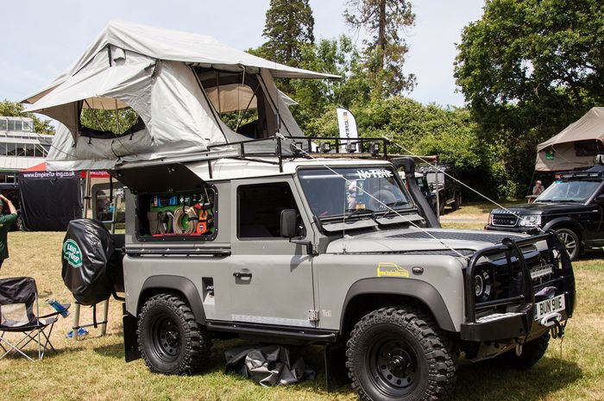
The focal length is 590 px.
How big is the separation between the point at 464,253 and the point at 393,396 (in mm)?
1247

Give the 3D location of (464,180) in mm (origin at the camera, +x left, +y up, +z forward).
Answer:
(-7906, 965, 28688)

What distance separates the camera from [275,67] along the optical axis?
25.7ft

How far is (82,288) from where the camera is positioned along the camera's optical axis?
22.8 feet

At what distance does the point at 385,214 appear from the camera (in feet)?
19.4

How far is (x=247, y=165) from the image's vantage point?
588cm

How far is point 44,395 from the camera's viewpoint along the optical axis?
5.95 m

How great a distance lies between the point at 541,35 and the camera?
22.0m

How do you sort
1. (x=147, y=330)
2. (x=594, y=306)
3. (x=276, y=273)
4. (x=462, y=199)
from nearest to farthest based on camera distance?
(x=276, y=273) → (x=147, y=330) → (x=594, y=306) → (x=462, y=199)

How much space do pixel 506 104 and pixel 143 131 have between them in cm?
2070

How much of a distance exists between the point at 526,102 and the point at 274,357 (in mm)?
21713

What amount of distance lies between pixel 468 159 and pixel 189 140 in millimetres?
22784

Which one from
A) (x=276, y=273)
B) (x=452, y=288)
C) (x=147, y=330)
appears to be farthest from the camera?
(x=147, y=330)

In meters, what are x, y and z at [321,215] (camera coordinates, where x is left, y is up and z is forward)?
(-0.18, -0.13, 5.40)

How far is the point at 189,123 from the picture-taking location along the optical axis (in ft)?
22.3

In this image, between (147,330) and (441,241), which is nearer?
(441,241)

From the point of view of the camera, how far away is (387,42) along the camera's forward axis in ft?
138

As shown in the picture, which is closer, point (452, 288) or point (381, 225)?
point (452, 288)

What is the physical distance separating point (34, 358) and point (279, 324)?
3811mm

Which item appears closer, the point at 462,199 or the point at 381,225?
the point at 381,225

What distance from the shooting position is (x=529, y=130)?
25.0 metres

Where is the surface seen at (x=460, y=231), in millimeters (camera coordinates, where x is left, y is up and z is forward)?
(-1545, -303, 5758)

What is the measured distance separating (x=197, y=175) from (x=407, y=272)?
2.58 meters
